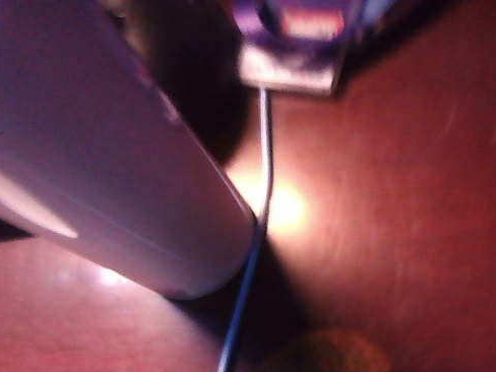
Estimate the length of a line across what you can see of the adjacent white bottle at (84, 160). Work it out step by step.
True size: about 6.4 cm
Edge pixels: (48, 239), (135, 54)
Size in pixels = sqrt((135 - 48)^2 + (239 - 54)^2) = 204 px
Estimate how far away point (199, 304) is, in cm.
21.7
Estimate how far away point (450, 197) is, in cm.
20.7
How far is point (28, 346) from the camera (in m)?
0.23
